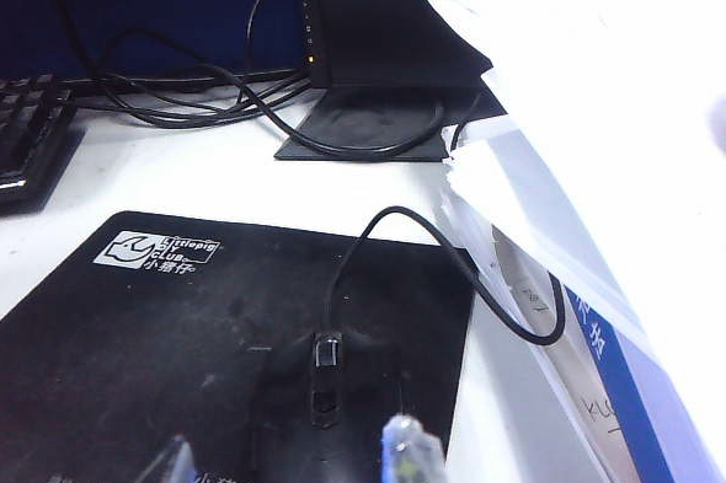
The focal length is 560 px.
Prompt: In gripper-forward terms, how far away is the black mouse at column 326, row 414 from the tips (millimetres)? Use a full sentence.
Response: In the pointing direction, the distance still to close between the jaws and the black mouse at column 326, row 414 is 82 mm.

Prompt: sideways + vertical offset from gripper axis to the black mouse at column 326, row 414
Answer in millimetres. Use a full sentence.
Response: The alignment correction needed for the black mouse at column 326, row 414 in gripper coordinates is 2 mm right and 93 mm down.

